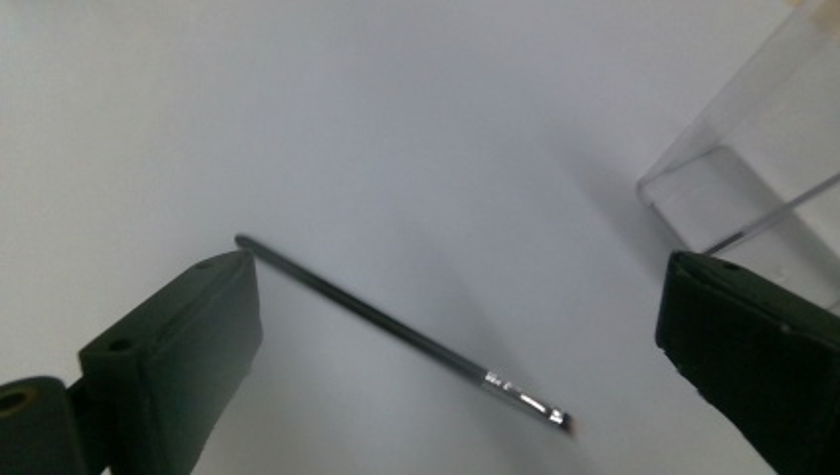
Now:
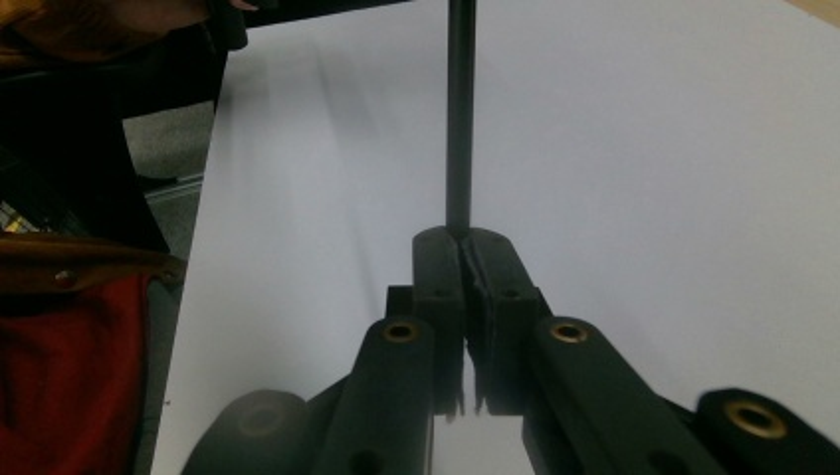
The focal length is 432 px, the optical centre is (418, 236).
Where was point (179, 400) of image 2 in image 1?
out of view
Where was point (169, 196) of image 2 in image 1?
out of view
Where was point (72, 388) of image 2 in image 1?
out of view
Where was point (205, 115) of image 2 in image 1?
out of view
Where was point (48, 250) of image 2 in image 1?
out of view
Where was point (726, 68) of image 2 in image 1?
out of view
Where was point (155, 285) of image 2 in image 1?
out of view
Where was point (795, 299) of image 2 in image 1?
[498, 114]
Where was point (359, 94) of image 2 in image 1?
out of view
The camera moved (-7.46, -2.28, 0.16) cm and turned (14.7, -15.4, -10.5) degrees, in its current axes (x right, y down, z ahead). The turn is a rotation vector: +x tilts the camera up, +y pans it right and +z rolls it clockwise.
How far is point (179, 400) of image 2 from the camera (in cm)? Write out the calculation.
Match in image 1: out of view, so can't triangulate
Depth by eye: about 19.9 cm
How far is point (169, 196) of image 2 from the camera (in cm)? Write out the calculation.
Match in image 1: out of view, so can't triangulate
Depth by eye: about 140.4 cm
